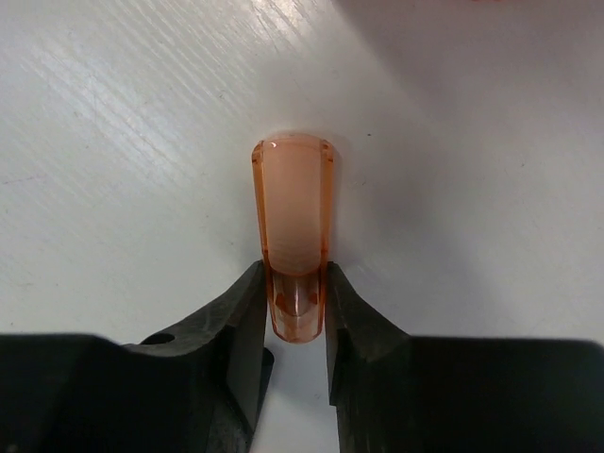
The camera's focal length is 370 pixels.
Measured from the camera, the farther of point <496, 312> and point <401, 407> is point <496, 312>.
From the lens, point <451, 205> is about 5.4 inches away.
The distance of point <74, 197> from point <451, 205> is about 5.6 inches.
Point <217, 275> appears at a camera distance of 5.9 inches.
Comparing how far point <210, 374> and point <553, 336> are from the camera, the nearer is point <210, 374>.
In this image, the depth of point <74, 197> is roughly 5.4 inches.
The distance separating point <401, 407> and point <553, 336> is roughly 6.5 inches.
